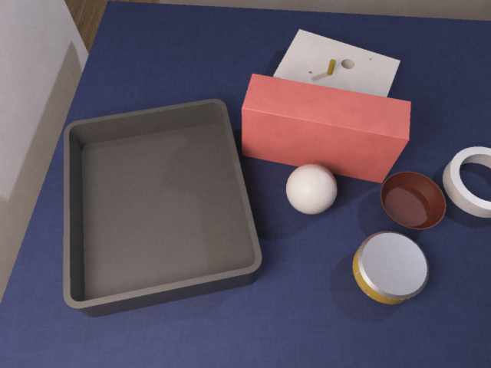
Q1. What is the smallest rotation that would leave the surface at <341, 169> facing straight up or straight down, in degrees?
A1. 90°

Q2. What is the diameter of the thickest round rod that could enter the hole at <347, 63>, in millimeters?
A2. 21 millimeters

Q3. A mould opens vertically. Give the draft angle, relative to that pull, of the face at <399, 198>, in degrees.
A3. 90°

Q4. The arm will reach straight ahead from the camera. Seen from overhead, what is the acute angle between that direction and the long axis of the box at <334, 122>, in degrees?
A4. 77°

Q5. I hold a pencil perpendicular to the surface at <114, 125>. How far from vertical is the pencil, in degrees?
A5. 90°

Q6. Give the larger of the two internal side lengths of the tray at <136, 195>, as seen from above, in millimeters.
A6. 245 millimeters

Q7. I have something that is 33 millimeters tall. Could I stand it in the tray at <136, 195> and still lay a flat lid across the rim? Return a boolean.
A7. True

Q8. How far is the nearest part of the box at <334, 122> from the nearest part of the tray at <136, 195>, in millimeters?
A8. 12 millimeters

